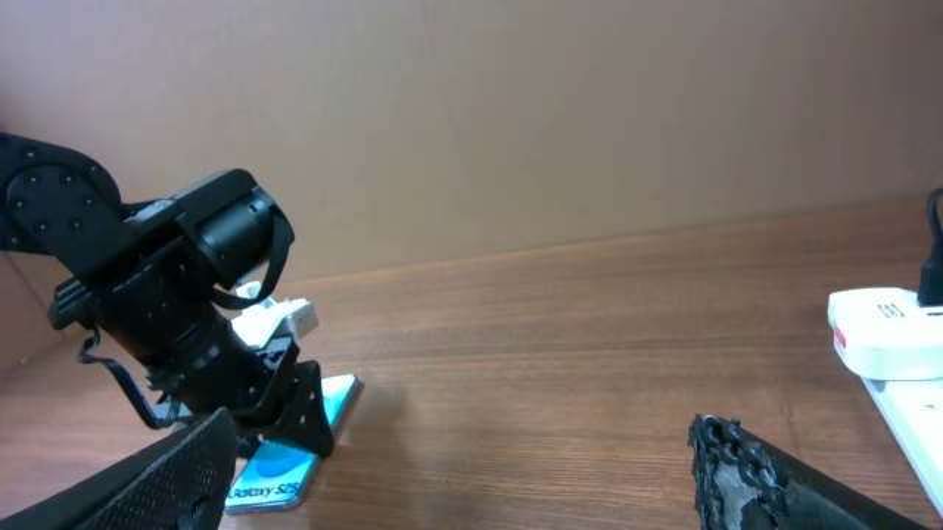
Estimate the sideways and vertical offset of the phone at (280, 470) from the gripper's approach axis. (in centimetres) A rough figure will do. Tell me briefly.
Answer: Go 15 cm left and 23 cm down.
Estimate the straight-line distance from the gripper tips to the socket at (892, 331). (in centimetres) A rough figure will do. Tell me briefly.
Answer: 29 cm.
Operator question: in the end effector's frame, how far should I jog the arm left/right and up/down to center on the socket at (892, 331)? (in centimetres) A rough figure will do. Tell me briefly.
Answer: Move the gripper 24 cm right and 7 cm down.
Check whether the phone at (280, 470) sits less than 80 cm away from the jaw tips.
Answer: Yes.
